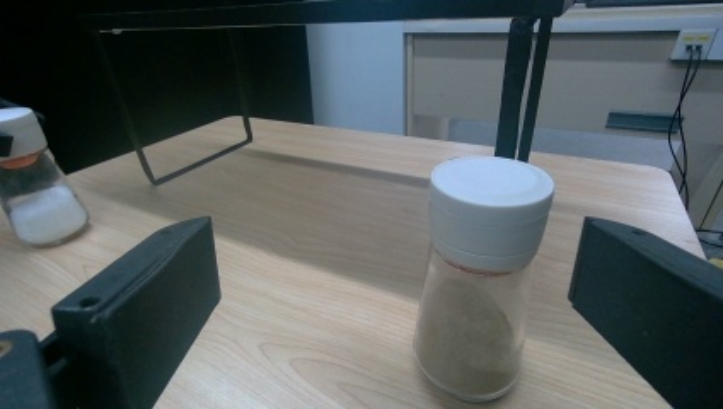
<question>The point at (415, 382) vs the point at (628, 346), which is nearer the lens? Reply in plain English.</question>
<answer>The nearer to the camera, of the point at (415, 382) and the point at (628, 346), is the point at (628, 346).</answer>
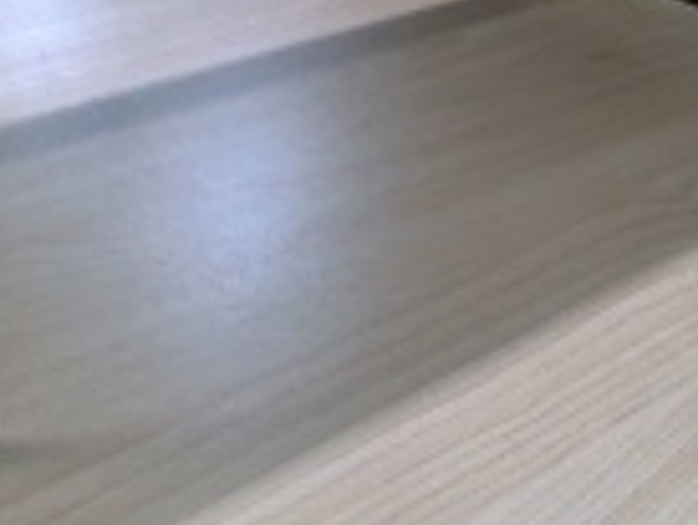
<question>The point at (547, 17) vs the point at (201, 282), which is nearer the lens? Reply in plain English.</question>
<answer>The nearer to the camera, of the point at (547, 17) and the point at (201, 282), is the point at (201, 282).</answer>
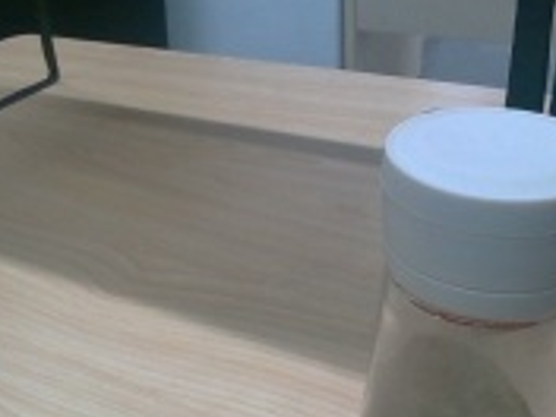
<question>The point at (358, 317) vs the point at (393, 238), which is nearer the lens? Reply in plain English.</question>
<answer>The nearer to the camera, of the point at (358, 317) and the point at (393, 238), is the point at (393, 238).</answer>
